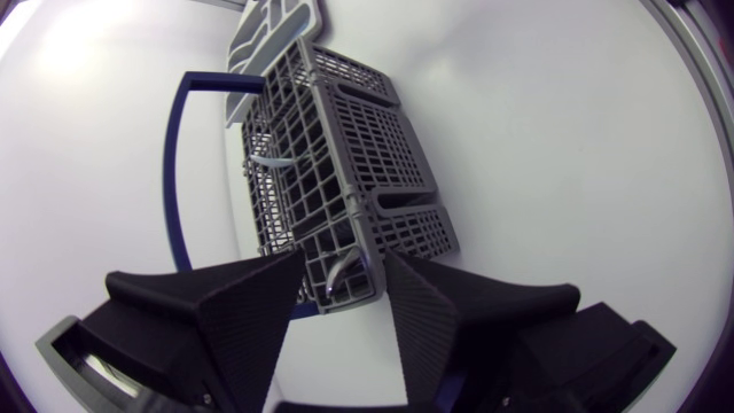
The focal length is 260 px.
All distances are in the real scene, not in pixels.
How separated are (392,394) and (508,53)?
1.369 ft

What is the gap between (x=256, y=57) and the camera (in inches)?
18.20

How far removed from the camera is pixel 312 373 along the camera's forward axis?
1.332 ft

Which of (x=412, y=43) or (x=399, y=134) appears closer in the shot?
(x=399, y=134)

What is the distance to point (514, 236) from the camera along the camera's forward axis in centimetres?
18.5

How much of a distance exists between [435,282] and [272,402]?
29.52 inches

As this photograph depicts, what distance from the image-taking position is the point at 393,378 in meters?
0.269

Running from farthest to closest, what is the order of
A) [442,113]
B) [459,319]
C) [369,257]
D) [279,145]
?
[442,113] → [279,145] → [369,257] → [459,319]

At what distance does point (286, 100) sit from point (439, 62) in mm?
154

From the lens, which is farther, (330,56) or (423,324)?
(330,56)

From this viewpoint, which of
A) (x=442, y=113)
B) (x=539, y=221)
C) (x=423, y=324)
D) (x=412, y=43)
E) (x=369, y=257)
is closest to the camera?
(x=423, y=324)

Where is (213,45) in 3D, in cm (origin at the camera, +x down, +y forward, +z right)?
(-60.3, 86.6, -60.5)

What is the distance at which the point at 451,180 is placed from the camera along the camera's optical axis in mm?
228

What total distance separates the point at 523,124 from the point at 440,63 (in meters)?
0.104

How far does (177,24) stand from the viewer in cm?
76.1

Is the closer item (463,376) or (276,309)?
(463,376)

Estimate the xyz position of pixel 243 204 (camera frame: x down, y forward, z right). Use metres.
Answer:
(0.044, 0.601, -0.278)

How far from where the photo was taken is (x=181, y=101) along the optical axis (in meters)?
0.168

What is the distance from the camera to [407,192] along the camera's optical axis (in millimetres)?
193

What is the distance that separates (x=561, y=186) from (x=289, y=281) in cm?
19.8

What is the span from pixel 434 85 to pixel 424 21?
8.2 centimetres

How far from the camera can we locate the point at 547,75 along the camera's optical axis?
0.513 feet

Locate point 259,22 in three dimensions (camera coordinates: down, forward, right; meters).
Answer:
(-0.434, 0.552, -0.254)
